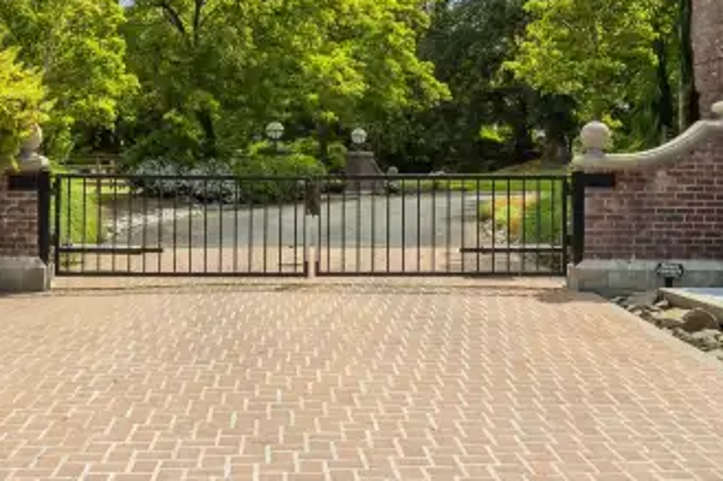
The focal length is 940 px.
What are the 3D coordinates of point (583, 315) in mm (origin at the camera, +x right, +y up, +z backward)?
(2145, -710, -9389)

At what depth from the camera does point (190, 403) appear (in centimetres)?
590

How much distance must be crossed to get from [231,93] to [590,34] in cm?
1352

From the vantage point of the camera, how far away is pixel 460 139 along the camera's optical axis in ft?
150

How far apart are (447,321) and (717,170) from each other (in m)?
4.03

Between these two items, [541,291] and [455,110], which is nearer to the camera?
[541,291]

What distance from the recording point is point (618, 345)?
26.1ft

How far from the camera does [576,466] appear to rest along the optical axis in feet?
16.0

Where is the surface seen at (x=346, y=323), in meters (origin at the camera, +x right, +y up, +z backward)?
(-0.15, -0.75, -8.73)

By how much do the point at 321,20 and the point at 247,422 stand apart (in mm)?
29818

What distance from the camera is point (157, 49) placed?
31.0m

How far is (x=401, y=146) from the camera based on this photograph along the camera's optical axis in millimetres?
45436

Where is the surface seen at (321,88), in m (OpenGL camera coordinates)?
(-1.42, 5.43, -33.37)

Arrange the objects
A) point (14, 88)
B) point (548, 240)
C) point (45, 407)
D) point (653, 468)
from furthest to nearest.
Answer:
point (548, 240)
point (14, 88)
point (45, 407)
point (653, 468)

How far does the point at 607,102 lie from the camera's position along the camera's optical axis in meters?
23.9

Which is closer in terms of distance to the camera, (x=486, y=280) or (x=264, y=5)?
(x=486, y=280)

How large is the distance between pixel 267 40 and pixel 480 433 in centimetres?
2798

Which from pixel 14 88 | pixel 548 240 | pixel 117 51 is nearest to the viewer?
pixel 14 88

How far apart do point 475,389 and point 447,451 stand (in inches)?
53.8

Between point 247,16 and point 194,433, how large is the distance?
27307mm

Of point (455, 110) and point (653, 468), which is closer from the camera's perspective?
point (653, 468)

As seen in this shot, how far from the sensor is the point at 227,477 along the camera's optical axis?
4557mm

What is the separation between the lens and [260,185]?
2770cm
